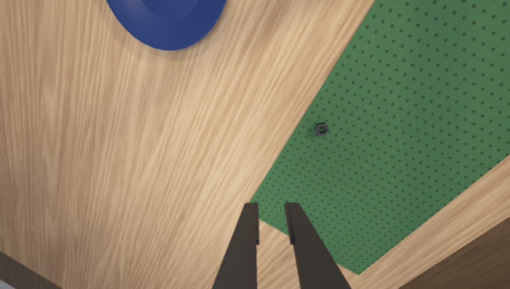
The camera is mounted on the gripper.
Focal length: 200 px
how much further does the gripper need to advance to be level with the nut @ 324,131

208 mm

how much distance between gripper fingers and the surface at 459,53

331 mm

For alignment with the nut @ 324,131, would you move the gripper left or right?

right

